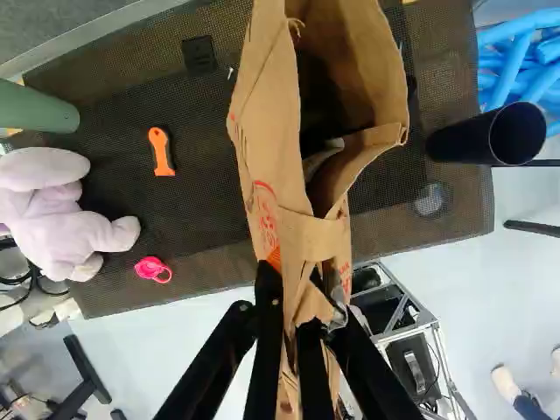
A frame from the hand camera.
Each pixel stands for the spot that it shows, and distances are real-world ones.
est. distance pixel (113, 205) to pixel (120, 277) - 19 cm.
pixel (163, 270) depth - 53 cm.
pixel (410, 158) depth estimate - 45 cm.
depth at pixel (120, 277) - 54 cm.
nearest to cam (pixel (146, 353)|pixel (367, 228)) - Pixel (367, 228).
pixel (113, 205) depth (from camera) - 50 cm.
